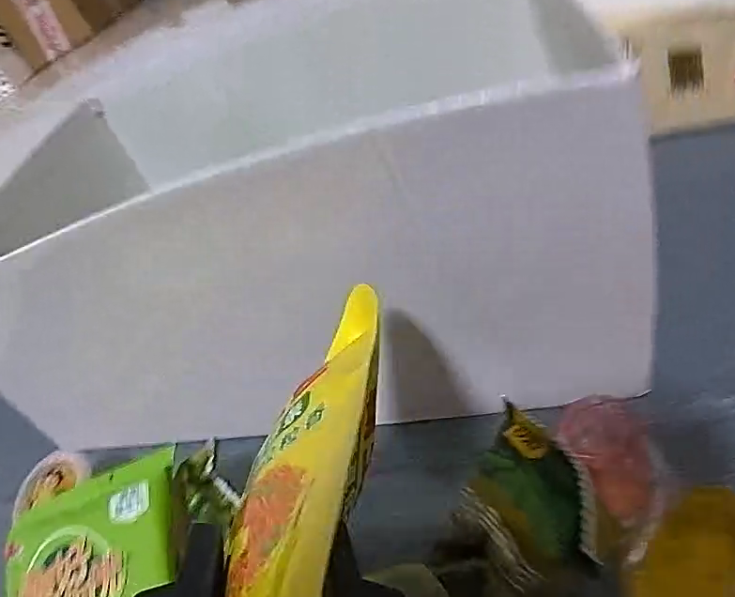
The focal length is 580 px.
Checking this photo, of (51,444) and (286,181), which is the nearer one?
(286,181)

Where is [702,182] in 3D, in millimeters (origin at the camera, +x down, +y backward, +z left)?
(-66, -262, -176)

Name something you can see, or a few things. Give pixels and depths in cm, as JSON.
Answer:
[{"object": "open white box", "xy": [367, 242], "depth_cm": 15.7}, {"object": "yellow snack pouch", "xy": [301, 552], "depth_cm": 8.3}, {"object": "tissue box", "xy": [700, 54], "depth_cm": 26.1}]

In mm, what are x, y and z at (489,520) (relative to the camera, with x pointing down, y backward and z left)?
(53, -133, -32)

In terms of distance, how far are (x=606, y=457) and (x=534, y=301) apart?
0.161 feet

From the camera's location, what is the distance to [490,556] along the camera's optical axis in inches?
5.15

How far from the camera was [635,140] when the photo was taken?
0.13 m

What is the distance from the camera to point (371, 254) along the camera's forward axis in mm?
160

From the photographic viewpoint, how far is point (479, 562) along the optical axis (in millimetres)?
137

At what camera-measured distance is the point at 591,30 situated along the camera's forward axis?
14.7 cm

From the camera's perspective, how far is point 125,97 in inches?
13.43

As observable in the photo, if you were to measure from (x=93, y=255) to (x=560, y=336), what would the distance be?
148 mm

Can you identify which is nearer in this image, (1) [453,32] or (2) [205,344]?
(2) [205,344]

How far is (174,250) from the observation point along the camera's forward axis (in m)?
0.16

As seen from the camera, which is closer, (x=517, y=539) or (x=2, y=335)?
(x=517, y=539)

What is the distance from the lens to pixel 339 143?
5.35 inches

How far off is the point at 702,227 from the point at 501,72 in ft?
0.46

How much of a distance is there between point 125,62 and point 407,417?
15.19 inches
